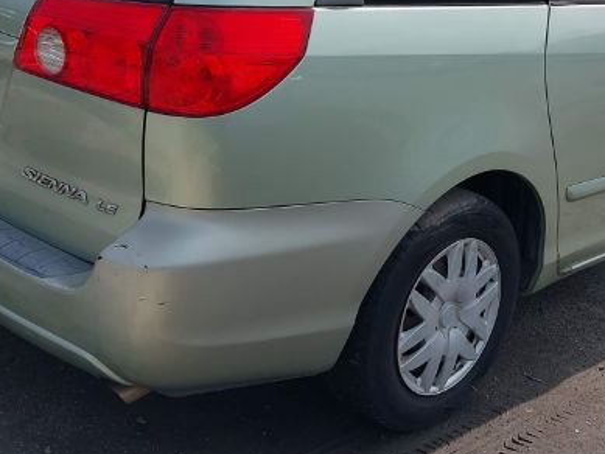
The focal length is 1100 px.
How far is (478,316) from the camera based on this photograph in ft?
10.8

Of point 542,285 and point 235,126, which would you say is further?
point 542,285

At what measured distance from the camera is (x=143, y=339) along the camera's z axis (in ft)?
8.33

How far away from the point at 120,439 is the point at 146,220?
2.79 feet

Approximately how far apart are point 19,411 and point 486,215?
1.42 m

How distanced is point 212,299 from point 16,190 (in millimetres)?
630

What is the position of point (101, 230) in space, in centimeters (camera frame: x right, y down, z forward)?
(-47, 1, 259)

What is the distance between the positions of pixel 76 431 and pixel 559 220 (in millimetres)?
1566

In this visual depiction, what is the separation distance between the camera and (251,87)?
2461mm

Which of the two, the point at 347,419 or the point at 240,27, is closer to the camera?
the point at 240,27

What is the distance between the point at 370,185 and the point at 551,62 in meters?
0.79

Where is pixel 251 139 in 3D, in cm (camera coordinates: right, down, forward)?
(-12, -20, 247)

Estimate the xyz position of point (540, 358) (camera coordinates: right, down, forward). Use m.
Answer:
(0.81, 0.45, 3.77)

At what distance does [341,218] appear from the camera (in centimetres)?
269

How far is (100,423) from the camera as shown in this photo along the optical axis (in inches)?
124

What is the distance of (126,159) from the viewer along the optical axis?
2513 mm

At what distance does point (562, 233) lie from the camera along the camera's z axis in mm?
3482

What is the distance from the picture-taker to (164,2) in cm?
244

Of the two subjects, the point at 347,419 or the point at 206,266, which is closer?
the point at 206,266

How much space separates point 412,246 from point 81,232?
0.86 meters

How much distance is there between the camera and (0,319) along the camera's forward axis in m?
2.84
